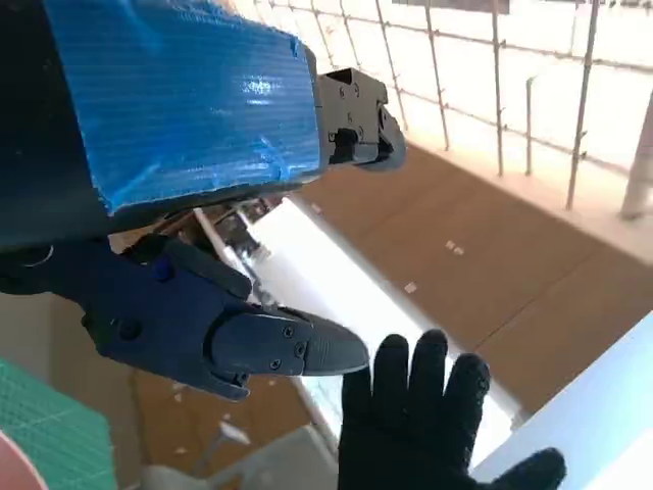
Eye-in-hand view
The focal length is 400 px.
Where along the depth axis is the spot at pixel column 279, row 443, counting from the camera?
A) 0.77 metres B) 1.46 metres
B

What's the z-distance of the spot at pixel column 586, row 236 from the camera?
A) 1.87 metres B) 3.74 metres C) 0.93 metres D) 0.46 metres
A

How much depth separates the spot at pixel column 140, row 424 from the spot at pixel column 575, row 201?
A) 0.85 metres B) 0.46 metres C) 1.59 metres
B

